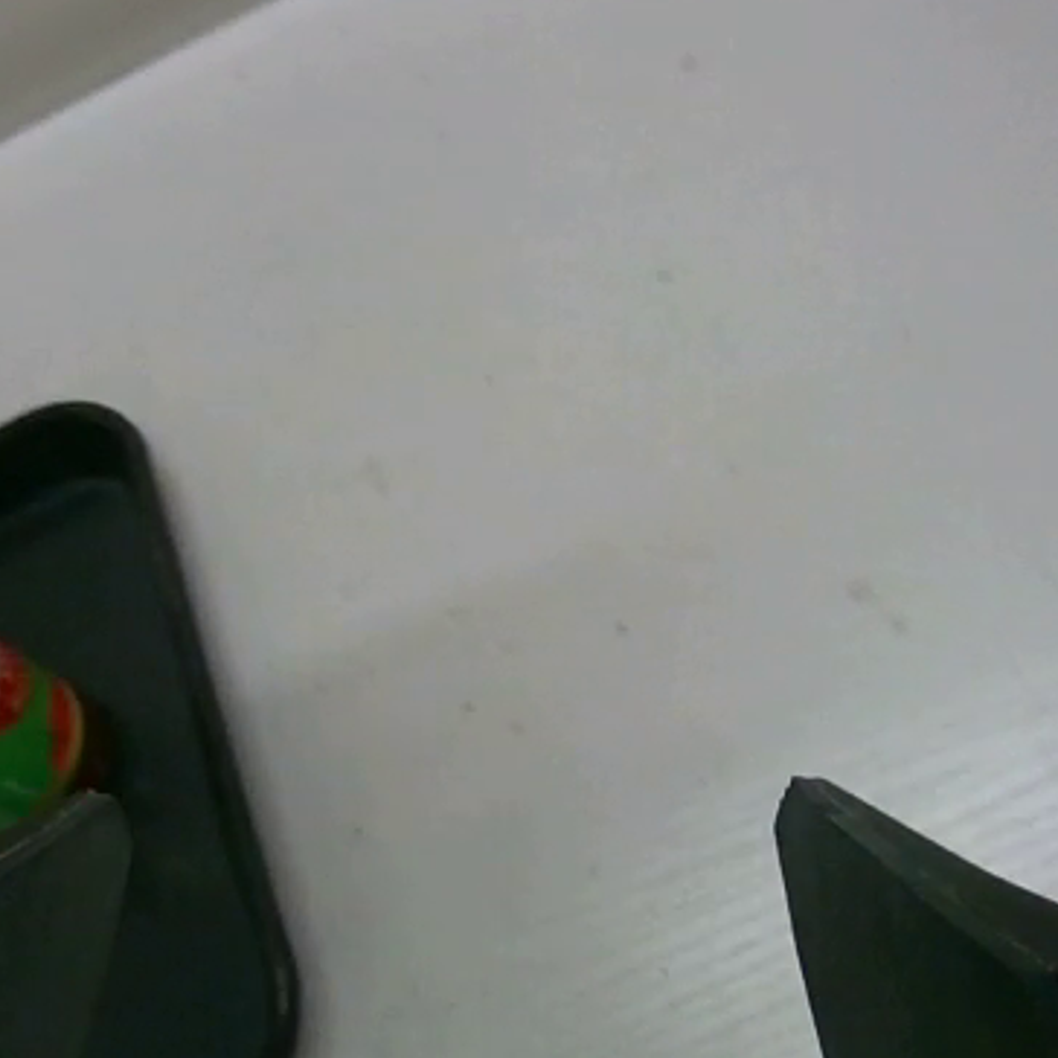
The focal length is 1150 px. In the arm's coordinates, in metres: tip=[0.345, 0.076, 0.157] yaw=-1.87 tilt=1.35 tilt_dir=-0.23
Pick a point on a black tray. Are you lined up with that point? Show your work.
Black tray: pixel (33, 530)
Where the gripper would land, going straight down: (647, 998)
Offset right in the picture ≈ -0.190 m
Offset up in the picture ≈ 0.160 m
Picture right, in the arm's axes = (cos(yaw), sin(yaw)) = (cos(-1.87), sin(-1.87)) = (-0.295, -0.956)
Picture up, in the arm's axes = (-sin(yaw), cos(yaw)) = (0.956, -0.295)
Move = offset right × picture right + offset up × picture up = -0.190 × (-0.295, -0.956) + 0.160 × (0.956, -0.295) = (0.209, 0.134) m
Target = tip + move = (0.345, 0.076) + (0.209, 0.134) = (0.554, 0.210) m
Distance to move = √(0.209² + 0.134²) = 0.248 m
Lined up (within 0.02 m)? 0.248 ≥ 0.02, so no
